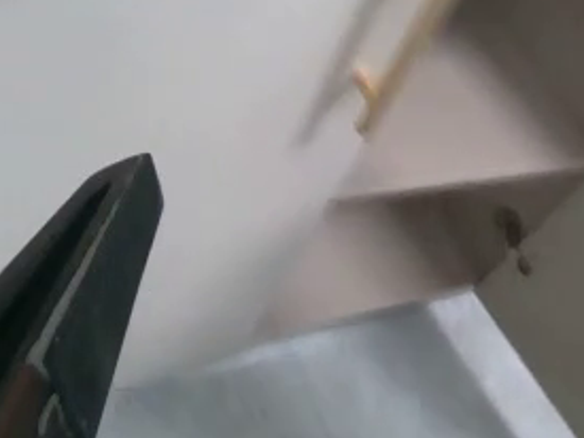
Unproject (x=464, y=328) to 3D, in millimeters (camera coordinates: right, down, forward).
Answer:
(289, 181, 1132)

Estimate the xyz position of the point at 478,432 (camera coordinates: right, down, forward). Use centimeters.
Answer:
(28.4, 32.2, 102.4)

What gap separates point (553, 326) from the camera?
92.0 centimetres

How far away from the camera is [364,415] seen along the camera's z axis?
987 mm

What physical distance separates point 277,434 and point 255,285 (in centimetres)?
29.5

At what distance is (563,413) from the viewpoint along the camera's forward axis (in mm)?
948

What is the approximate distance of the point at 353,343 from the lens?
41.39 inches

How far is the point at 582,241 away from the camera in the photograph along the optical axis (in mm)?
842

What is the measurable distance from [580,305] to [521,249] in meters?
0.111

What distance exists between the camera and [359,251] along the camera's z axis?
96.3cm

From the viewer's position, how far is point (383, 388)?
1022 millimetres

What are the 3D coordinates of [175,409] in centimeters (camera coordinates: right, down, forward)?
(-14.5, 24.2, 90.9)

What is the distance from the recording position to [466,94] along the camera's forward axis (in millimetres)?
791

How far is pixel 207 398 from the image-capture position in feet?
3.055
